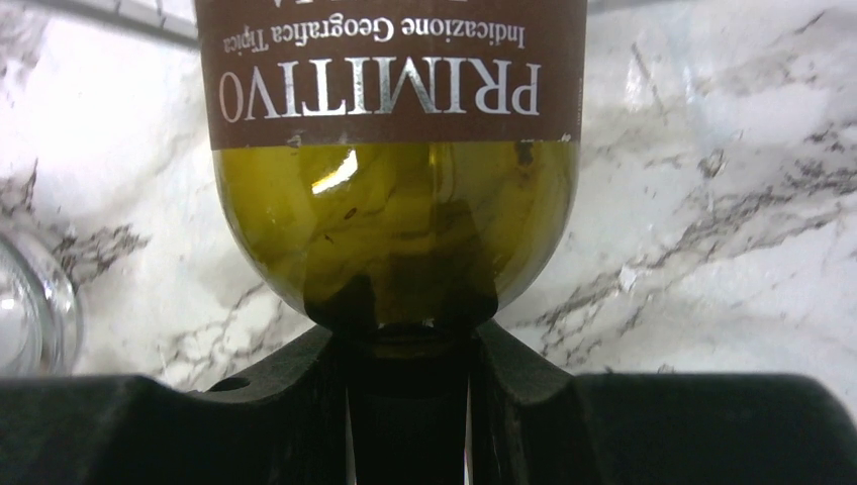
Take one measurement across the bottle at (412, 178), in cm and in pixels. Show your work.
Actual size ~ 7.4 cm
Opposite edges: (216, 178), (576, 178)
Size in pixels = 576 - 216 = 360 px
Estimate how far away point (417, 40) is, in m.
0.07
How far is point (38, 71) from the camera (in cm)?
17.3
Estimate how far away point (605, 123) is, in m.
0.14
